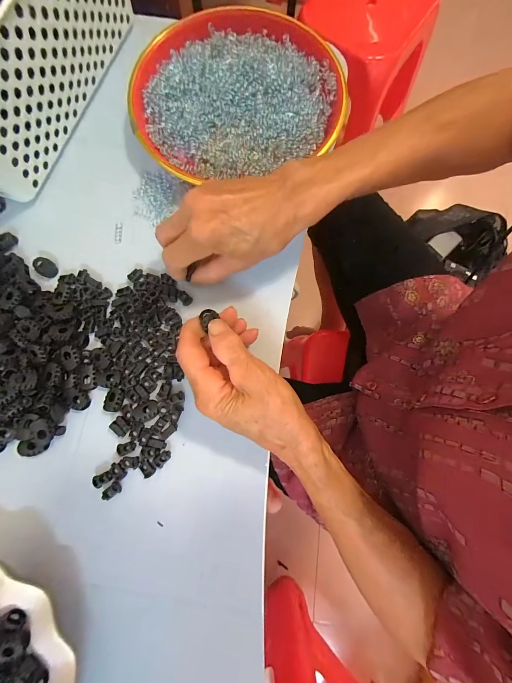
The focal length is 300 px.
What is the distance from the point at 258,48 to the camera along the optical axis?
0.324 meters

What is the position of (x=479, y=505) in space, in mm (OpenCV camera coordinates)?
(140, 103, 189)

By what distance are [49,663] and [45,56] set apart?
1.579 ft

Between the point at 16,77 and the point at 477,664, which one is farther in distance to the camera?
the point at 16,77

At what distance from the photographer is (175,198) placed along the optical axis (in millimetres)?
316

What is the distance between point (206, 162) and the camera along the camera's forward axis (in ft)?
1.033

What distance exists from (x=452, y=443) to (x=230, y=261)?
0.218 meters

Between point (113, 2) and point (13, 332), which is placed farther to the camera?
point (113, 2)

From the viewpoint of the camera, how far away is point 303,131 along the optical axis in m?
0.315

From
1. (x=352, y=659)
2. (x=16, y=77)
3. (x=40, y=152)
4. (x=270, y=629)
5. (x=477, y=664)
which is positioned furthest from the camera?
(x=352, y=659)

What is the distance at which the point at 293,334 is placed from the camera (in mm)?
910

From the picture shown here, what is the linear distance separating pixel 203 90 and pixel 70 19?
127 mm

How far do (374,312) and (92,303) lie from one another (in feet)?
1.221

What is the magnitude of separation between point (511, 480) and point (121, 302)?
0.322 m

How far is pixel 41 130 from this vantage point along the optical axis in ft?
0.961

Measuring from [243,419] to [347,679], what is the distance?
910mm

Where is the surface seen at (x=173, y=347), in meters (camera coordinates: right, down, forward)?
(-0.077, 0.006, 0.281)

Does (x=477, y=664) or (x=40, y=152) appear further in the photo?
(x=40, y=152)

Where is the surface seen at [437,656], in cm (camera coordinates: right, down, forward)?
(13.0, 22.5, 21.5)

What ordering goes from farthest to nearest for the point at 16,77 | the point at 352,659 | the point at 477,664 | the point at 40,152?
the point at 352,659, the point at 40,152, the point at 16,77, the point at 477,664

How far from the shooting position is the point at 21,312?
0.901ft

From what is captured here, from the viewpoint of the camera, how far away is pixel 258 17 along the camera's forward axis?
0.332 metres

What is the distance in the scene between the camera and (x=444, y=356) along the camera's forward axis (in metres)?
0.278
